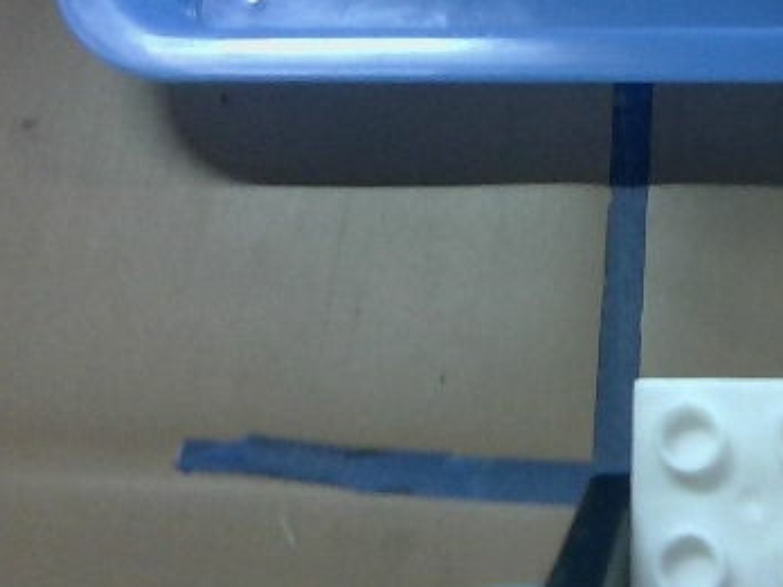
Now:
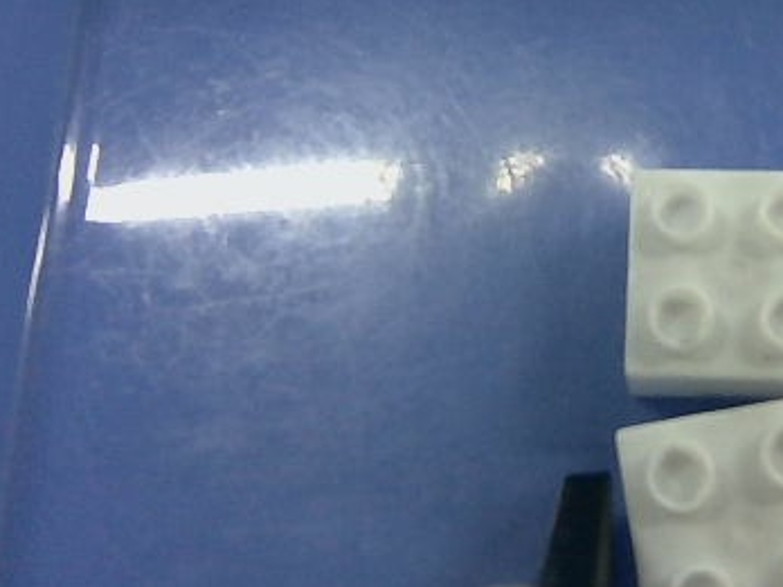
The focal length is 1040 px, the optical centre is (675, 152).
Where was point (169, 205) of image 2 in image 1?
out of view
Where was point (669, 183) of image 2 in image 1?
out of view
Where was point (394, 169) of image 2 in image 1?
out of view
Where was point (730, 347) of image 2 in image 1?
out of view
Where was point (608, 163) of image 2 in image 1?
out of view
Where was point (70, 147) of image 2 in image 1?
out of view
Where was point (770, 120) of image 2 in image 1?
out of view
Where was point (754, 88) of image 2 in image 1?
out of view
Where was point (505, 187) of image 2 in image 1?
out of view
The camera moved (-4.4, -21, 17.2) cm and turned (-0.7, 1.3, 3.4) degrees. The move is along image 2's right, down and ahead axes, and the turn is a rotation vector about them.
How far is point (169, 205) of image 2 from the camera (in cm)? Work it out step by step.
In image 1: out of view, so can't triangulate
Depth by eye ~ 17.9 cm
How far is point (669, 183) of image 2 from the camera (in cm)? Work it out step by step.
In image 1: out of view, so can't triangulate
Depth by eye ~ 15.7 cm
